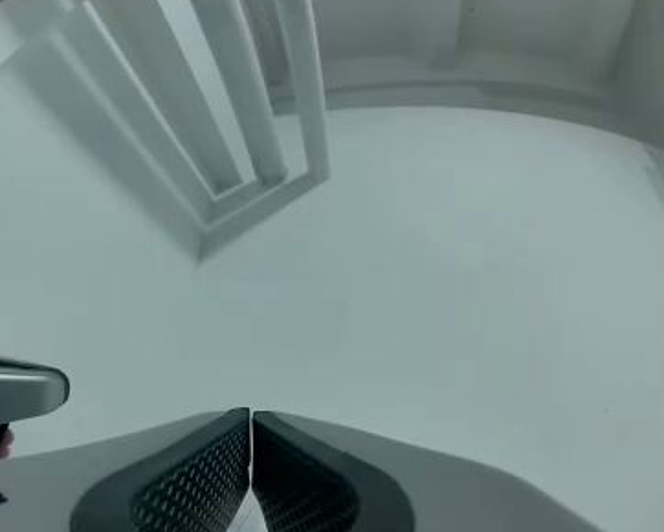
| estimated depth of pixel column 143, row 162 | 709mm |
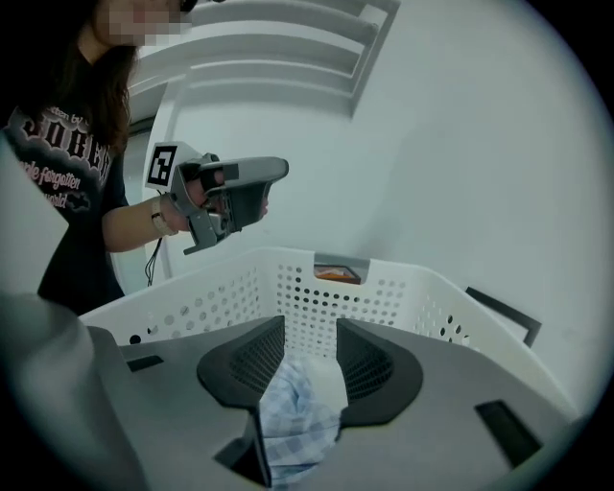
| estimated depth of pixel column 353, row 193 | 710mm |
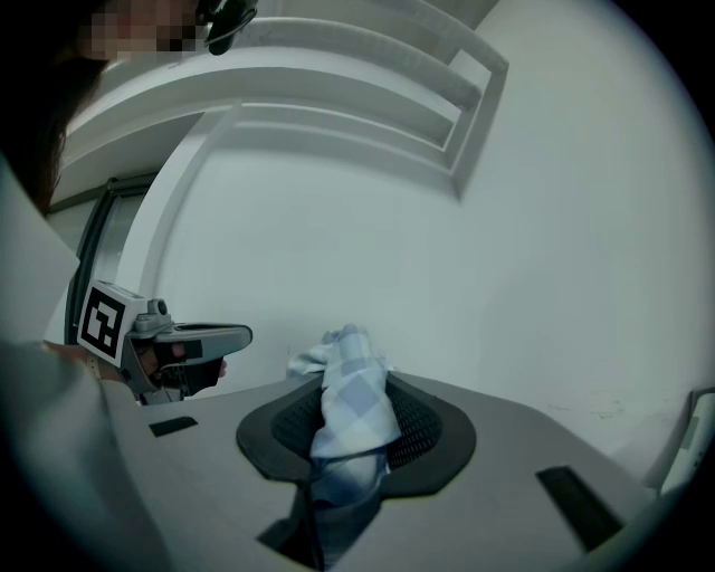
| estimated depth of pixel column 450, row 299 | 474mm |
